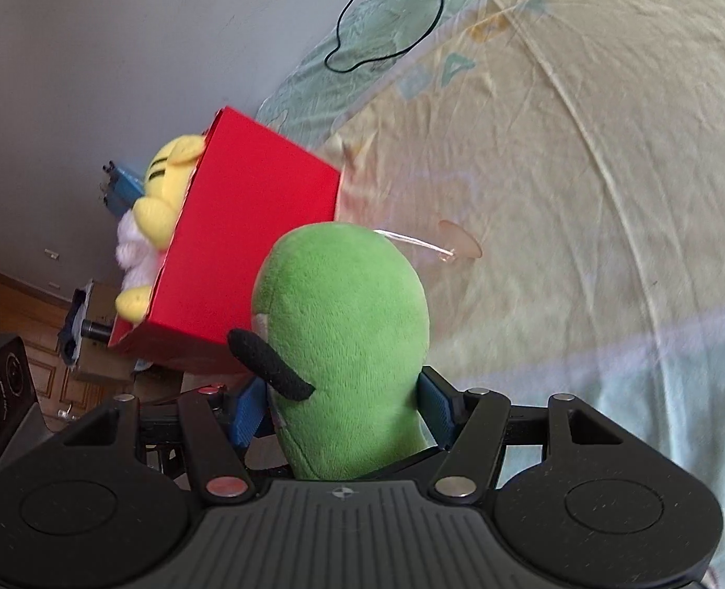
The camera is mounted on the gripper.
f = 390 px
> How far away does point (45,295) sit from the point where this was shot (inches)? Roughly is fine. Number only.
81
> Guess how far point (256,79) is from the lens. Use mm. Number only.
685
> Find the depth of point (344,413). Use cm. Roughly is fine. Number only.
11
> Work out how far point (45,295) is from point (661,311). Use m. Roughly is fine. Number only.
3.02
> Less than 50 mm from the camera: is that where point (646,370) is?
No.
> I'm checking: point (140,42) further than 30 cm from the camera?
Yes.
